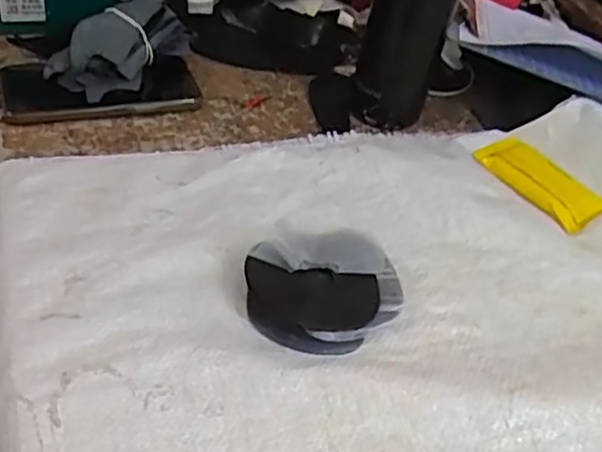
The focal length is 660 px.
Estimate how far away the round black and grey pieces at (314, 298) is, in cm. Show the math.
Endpoints: (247, 291), (403, 291)
Physical size: about 9.7 cm
Apparent size = 403 - 247 = 156 px
Depth = focal length * physical size / apparent size = 660 * 9.7 / 156 = 41.0 cm
